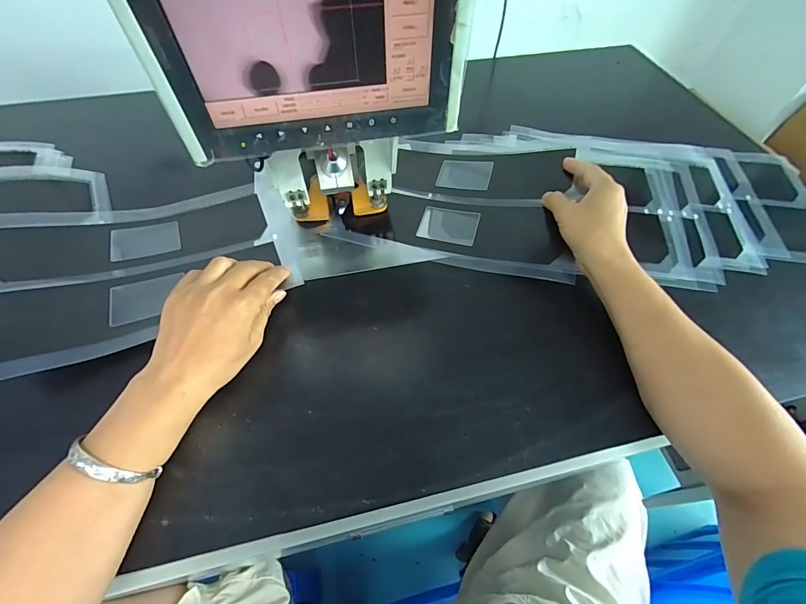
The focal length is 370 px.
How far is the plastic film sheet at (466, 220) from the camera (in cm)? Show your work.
Opposite edges: (379, 236), (556, 236)
True size ≈ 22.2 cm
Size in the image = 556 - 379 = 177 px
Distance from the camera = focal length · true size / size in the image = 370 · 22.2 / 177 = 46.4 cm
